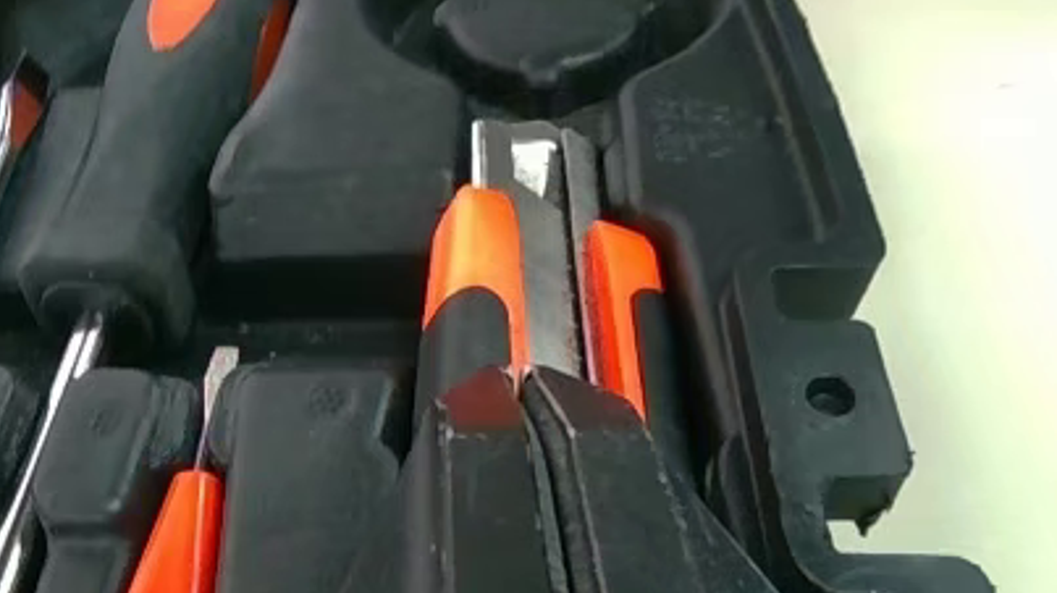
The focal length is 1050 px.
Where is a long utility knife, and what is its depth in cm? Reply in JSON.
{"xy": [515, 255], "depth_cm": 12.5}
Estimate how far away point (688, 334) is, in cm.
12.3
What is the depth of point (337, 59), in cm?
15.2
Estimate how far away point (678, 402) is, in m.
0.120
